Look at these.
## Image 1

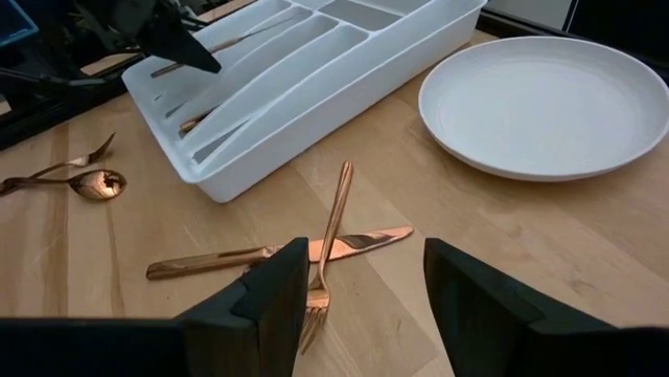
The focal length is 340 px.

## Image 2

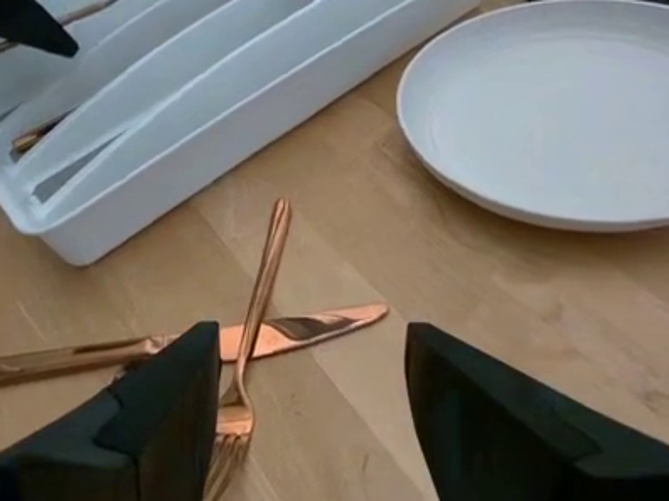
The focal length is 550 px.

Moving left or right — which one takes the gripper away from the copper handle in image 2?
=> right
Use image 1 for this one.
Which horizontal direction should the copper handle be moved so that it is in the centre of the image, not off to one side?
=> right
